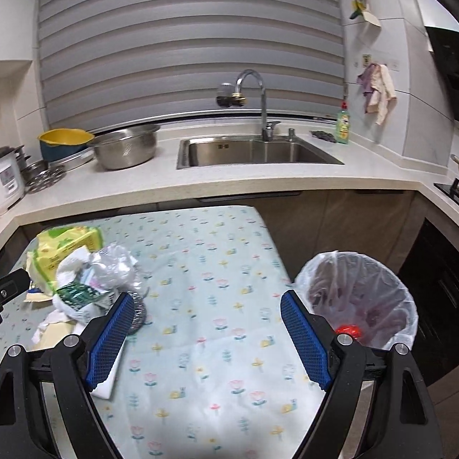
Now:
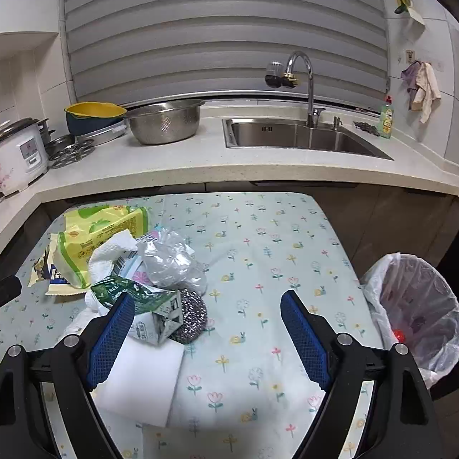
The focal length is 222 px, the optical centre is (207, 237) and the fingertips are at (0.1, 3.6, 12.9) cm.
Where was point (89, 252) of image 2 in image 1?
[56, 265]
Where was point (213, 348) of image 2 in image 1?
[150, 338]
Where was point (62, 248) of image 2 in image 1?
[35, 262]
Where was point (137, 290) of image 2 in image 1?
[90, 292]
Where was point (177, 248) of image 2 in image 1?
[120, 258]
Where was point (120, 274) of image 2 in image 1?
[80, 281]
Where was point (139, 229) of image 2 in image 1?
[96, 246]
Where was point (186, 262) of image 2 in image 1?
[126, 269]
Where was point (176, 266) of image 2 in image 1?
[117, 272]
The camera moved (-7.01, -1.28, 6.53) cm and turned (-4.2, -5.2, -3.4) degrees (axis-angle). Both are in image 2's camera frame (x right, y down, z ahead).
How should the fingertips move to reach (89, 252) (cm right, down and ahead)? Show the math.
Match in image 1: (56, 265)
Lens distortion: too large to triangulate
Estimated depth ≈ 30.3 cm
Right of the camera ≈ -18.1 cm
Down from the camera ≈ 2.2 cm
Offset = (right, down, depth) - fingertips = (-18.1, 2.2, 30.3) - (0.1, 3.6, 12.9) = (-18.2, -1.4, 17.4) cm
Would the fingertips close on that exact spot? no
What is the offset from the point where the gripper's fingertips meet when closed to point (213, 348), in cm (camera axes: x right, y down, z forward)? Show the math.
Match in image 1: (150, 338)
Lens distortion: too large to triangulate
Estimated depth ≈ 24.1 cm
Right of the camera ≈ 0.7 cm
Down from the camera ≈ 13.2 cm
Offset = (right, down, depth) - fingertips = (0.7, 13.2, 24.1) - (0.1, 3.6, 12.9) = (0.6, 9.6, 11.2) cm
Would the fingertips close on that exact spot? no
